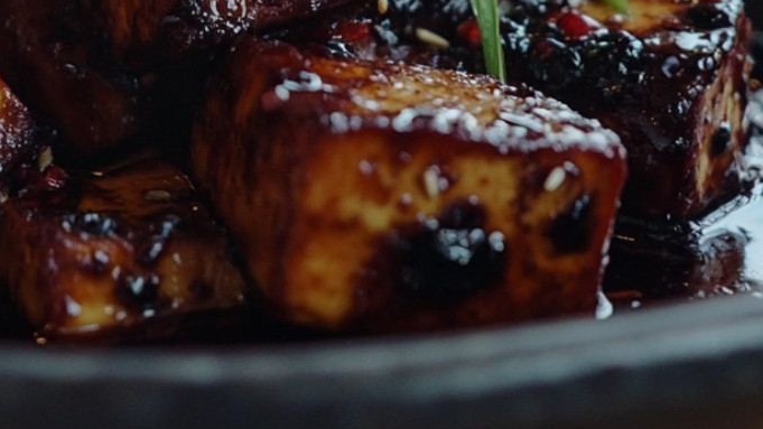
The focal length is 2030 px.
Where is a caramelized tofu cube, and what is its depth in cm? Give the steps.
Pixel: (402, 190)
Endpoints: (192, 147), (606, 234)
Apparent size = √((606 - 192)² + (234 - 147)²) = 423 px
Real size ≈ 3.4 cm
Depth = focal length · real size / apparent size = 2030 · 3.4 / 423 = 16.3 cm
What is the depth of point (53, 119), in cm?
18.8
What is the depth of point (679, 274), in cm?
17.8
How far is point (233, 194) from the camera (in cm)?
17.0
